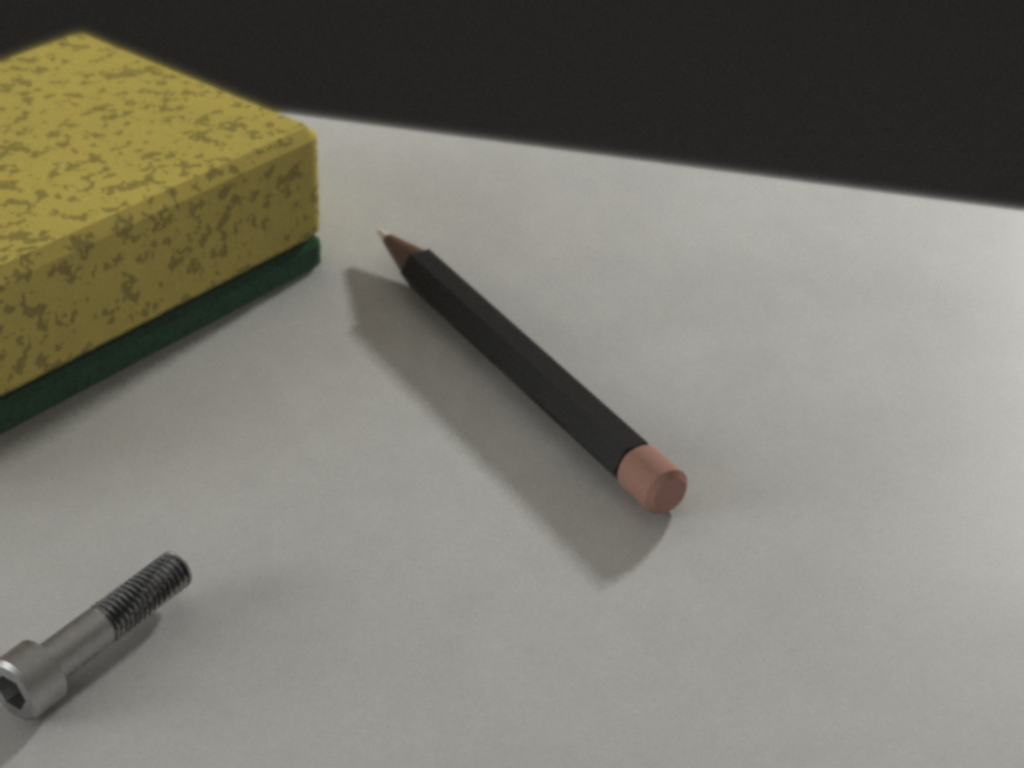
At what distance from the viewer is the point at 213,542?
275 mm

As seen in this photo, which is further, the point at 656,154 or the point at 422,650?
the point at 656,154

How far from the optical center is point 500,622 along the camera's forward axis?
0.858 feet

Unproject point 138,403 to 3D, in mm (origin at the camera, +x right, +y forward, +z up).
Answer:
(-62, 305, -3)

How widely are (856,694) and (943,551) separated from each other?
3.7 centimetres

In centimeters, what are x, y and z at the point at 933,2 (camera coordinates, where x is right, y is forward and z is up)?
(66.8, 290.8, 60.4)

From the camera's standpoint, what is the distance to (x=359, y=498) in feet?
0.934

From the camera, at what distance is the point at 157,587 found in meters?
0.256

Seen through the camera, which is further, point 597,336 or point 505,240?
point 505,240

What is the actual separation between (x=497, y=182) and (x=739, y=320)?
0.224 feet

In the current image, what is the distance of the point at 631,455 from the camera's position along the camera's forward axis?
0.284 m

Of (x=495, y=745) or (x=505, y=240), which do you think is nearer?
(x=495, y=745)

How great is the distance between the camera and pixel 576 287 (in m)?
0.341

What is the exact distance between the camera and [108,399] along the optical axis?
1.002ft

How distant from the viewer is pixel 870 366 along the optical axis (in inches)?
12.64

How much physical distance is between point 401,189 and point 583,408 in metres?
0.095

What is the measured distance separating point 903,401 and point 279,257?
11.4 cm
